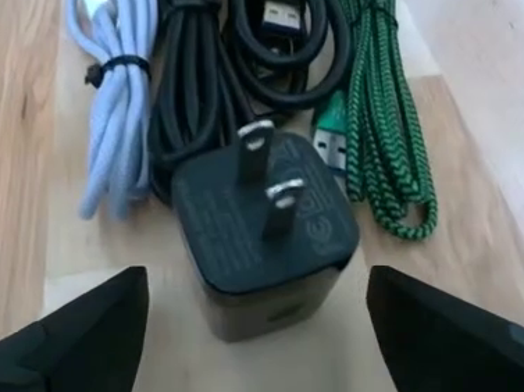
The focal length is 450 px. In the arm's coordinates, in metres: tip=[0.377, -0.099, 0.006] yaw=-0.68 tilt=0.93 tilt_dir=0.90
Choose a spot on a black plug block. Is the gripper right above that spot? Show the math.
Black plug block: at (263, 232)
Going straight down, the gripper lands at: (262, 287)
Offset right in the picture ≈ -0.001 m
Offset up in the picture ≈ 0.000 m
Picture right, in the arm's axes = (cos(yaw), sin(yaw)) = (cos(-0.68), sin(-0.68)) = (0.778, -0.629)
Picture up, in the arm's axes = (-sin(yaw), cos(yaw)) = (0.629, 0.778)
Move = offset right · picture right + offset up · picture up = -0.001 · (0.778, -0.629) + 0.000 · (0.629, 0.778) = (-0.001, 0.001) m
Goal = tip + move = (0.377, -0.099) + (-0.001, 0.001) = (0.376, -0.098) m
Length of the move = √((-0.001)² + 0.001²) = 0.001 m
Lined up (within 0.02 m)? 0.001 < 0.02, so yes
